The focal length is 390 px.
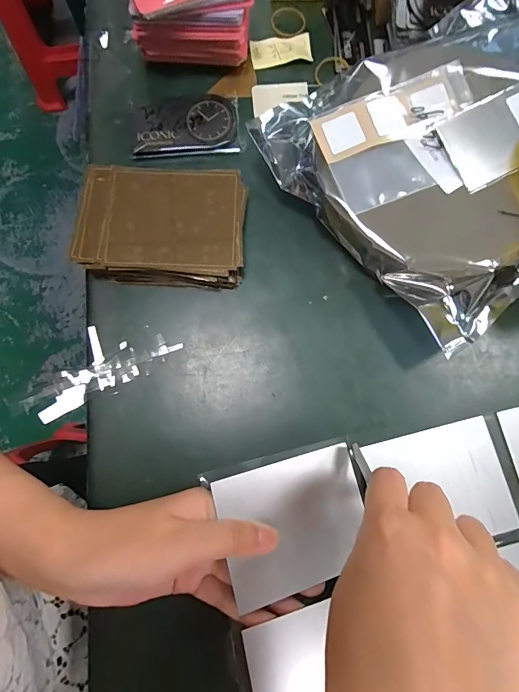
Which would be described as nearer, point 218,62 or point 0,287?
point 218,62

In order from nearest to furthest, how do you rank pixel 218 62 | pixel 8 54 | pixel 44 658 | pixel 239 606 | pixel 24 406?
pixel 239 606 → pixel 44 658 → pixel 218 62 → pixel 24 406 → pixel 8 54

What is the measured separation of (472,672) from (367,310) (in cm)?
22.7

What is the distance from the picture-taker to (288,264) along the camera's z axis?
12.44 inches

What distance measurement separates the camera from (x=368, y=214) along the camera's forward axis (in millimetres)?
282

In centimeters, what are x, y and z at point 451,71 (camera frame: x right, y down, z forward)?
(14.0, -20.0, 28.5)

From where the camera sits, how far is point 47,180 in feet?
3.731

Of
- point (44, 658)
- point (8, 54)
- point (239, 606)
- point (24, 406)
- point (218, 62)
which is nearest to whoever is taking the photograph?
point (239, 606)

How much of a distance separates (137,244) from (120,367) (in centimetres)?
9.4

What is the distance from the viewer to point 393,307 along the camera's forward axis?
0.314m

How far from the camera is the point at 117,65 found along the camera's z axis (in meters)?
0.349

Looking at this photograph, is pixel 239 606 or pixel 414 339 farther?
pixel 414 339

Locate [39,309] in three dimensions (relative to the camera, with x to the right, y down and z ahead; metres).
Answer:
(-0.604, -0.100, 1.075)

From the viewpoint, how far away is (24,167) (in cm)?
114.4

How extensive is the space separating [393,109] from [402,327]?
0.161 m

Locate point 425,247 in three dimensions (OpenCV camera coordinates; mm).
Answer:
(119, -71, 282)

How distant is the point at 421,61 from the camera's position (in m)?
0.295

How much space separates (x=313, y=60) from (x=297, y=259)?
186mm

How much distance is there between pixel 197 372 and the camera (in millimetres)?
305

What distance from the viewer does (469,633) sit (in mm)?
143

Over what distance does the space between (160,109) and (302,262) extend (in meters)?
0.182

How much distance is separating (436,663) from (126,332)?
0.268 meters

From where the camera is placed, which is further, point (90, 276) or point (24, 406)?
point (24, 406)
